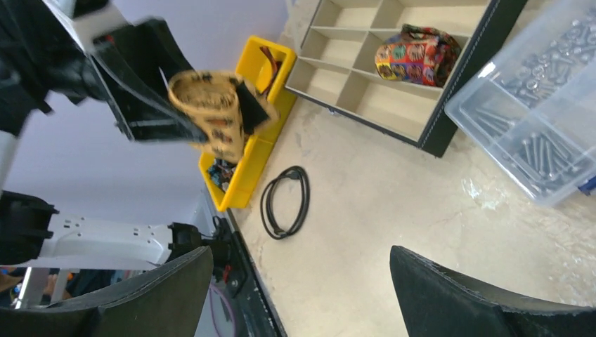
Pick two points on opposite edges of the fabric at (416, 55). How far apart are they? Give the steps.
Real size ~ 5.9 cm
Edge pixels: (413, 82), (421, 28)
Apparent size = sqrt((421 - 413)**2 + (82 - 28)**2) = 55 px
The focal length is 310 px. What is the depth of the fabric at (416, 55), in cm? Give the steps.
Distance = focal length * real size / apparent size = 310 * 5.9 / 55 = 33.3 cm
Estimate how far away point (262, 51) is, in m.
0.770
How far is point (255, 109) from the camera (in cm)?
31.3
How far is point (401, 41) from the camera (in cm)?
34.1
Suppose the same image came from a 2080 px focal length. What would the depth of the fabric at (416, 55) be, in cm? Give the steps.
Distance = focal length * real size / apparent size = 2080 * 5.9 / 55 = 223.1 cm
